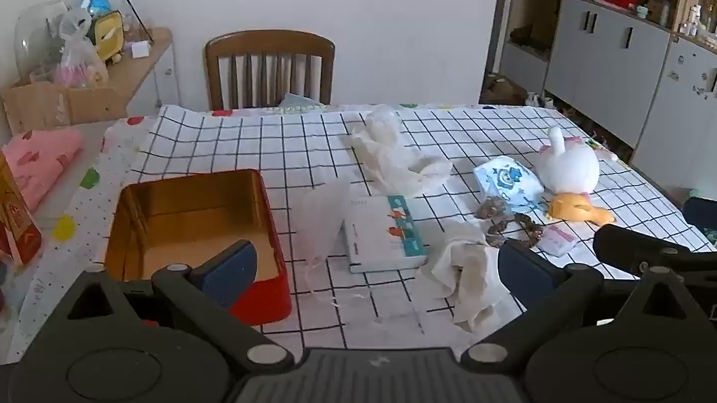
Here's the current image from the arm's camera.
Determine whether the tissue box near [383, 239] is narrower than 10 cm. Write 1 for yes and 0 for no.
1
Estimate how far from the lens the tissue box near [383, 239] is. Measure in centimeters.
Looks like 41.6 cm.
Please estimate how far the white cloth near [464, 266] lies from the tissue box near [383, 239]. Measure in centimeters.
That's roughly 9.6 cm.
